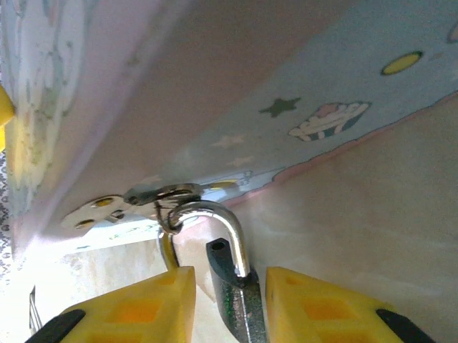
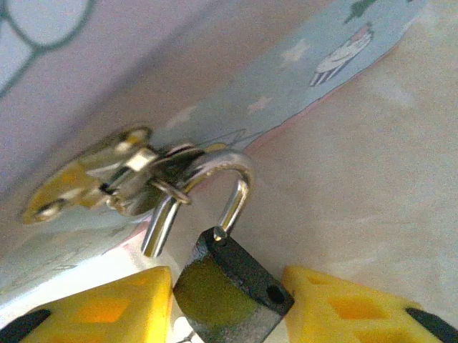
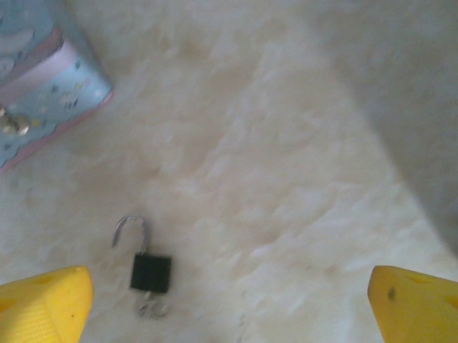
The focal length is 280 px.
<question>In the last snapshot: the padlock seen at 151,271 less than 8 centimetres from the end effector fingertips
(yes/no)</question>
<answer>No.</answer>
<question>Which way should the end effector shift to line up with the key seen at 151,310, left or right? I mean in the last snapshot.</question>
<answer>Left.</answer>
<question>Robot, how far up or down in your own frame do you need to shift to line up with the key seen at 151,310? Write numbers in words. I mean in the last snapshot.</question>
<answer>Twelve centimetres down.</answer>
